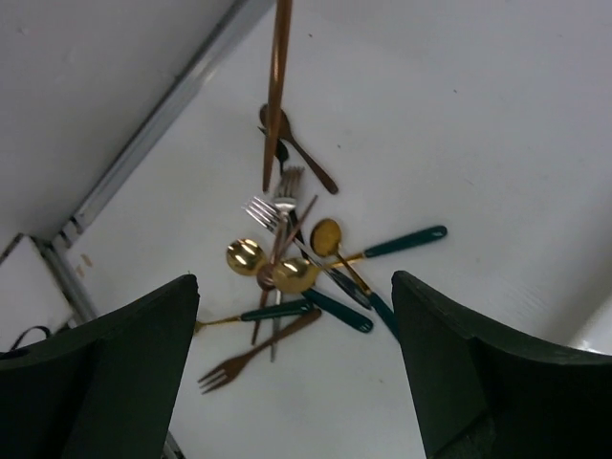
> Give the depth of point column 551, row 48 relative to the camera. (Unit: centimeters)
approximately 38.8 cm
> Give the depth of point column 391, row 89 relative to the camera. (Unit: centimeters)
approximately 44.5 cm
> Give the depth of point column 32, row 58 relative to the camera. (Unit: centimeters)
approximately 50.8 cm
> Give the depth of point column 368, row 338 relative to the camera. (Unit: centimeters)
approximately 37.4 cm
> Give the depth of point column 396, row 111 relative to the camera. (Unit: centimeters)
approximately 43.4 cm
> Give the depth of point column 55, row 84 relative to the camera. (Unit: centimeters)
approximately 54.5 cm
